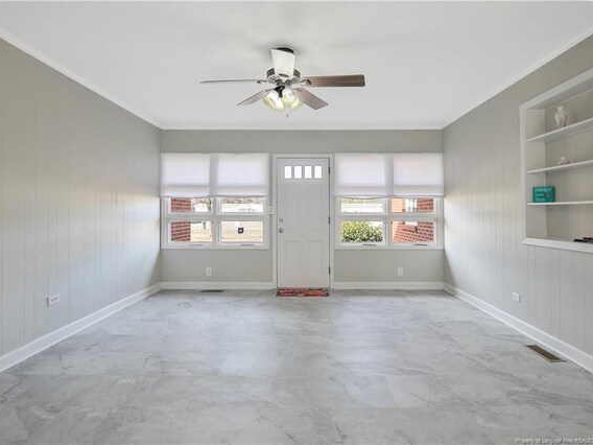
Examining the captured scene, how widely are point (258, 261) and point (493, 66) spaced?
3.81 metres

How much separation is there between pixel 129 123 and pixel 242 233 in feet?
7.21

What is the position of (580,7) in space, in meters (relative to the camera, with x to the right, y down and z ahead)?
(1.93, -1.46, 2.16)

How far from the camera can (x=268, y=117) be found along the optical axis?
4520mm

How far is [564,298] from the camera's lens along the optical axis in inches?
105

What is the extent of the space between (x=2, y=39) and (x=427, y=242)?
5.40 metres

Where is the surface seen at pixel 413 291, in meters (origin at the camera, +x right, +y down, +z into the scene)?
(1.77, 1.05, 4.76)

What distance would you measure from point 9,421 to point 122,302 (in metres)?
2.21

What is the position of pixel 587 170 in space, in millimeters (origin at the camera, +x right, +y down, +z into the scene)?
(2353, -418, 2568)

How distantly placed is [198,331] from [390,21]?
317 cm

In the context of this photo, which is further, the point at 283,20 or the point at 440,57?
the point at 440,57

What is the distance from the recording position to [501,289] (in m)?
3.52

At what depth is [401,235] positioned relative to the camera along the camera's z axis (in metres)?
5.08

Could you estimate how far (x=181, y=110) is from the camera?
421 cm

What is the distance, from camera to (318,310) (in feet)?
12.6

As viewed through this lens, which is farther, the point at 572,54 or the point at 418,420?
the point at 572,54

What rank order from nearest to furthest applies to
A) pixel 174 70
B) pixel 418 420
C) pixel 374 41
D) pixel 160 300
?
pixel 418 420, pixel 374 41, pixel 174 70, pixel 160 300

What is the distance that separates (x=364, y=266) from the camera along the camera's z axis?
4.98 meters

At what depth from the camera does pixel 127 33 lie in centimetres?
243

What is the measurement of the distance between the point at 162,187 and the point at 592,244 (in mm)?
5047

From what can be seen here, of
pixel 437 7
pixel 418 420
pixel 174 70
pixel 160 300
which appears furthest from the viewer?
pixel 160 300

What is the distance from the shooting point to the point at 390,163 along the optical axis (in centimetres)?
495

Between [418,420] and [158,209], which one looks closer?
[418,420]
